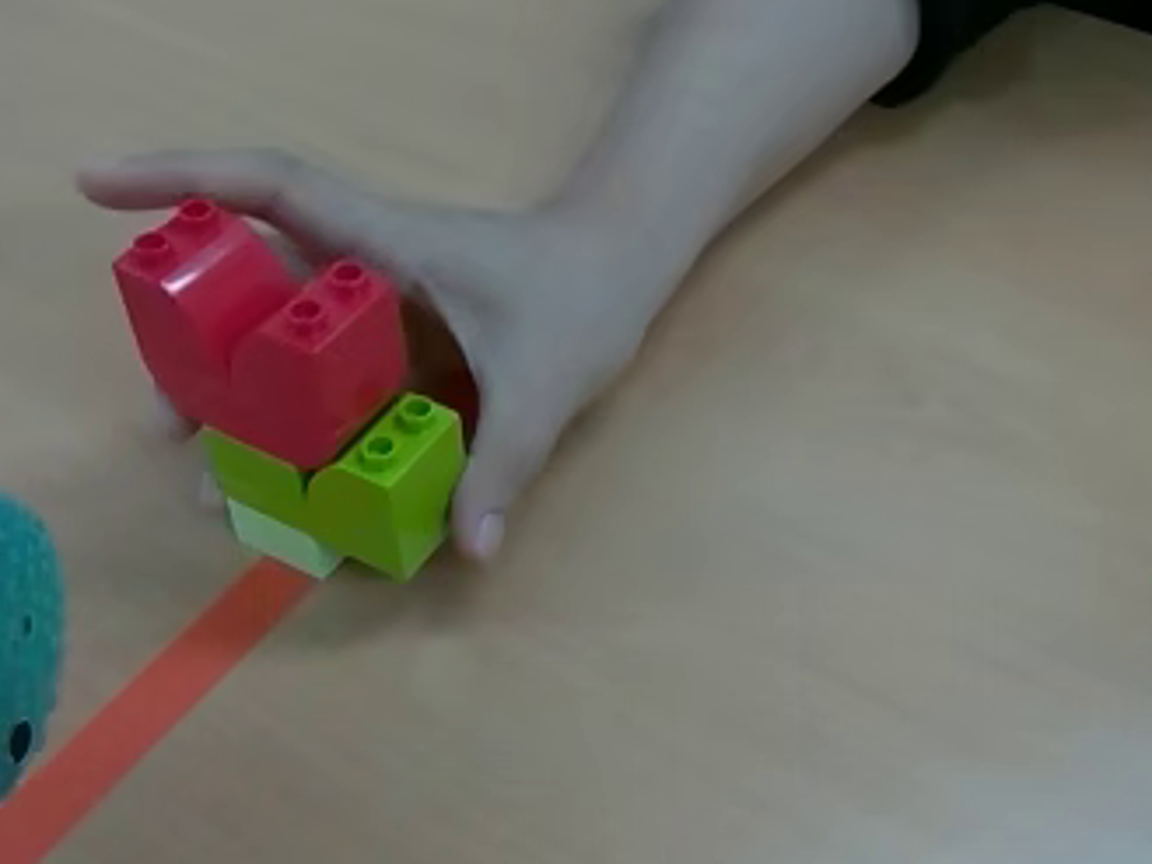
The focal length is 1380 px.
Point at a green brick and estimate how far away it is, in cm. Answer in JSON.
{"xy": [383, 494], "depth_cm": 36.1}
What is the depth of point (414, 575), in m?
0.409
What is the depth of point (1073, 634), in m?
0.410
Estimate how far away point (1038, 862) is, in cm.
36.0
